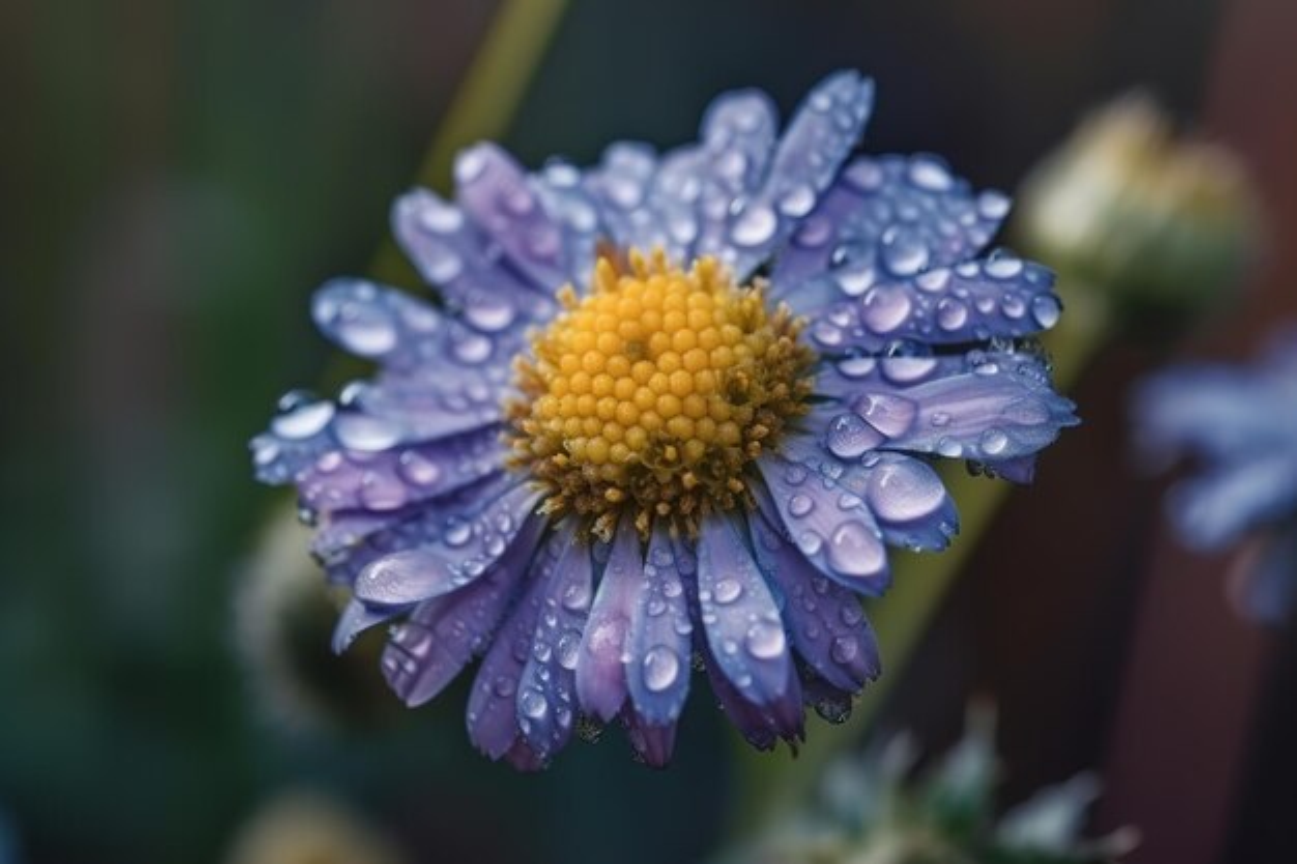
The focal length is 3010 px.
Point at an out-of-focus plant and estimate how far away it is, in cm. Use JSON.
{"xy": [1140, 210], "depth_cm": 15.0}
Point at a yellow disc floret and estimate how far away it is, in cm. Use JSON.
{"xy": [655, 394], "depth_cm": 11.6}
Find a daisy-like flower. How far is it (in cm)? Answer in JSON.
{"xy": [664, 421], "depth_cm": 11.6}
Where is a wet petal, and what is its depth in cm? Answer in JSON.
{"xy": [929, 305], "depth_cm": 11.1}
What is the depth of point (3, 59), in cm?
19.5
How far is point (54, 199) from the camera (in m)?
0.19
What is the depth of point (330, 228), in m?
0.19
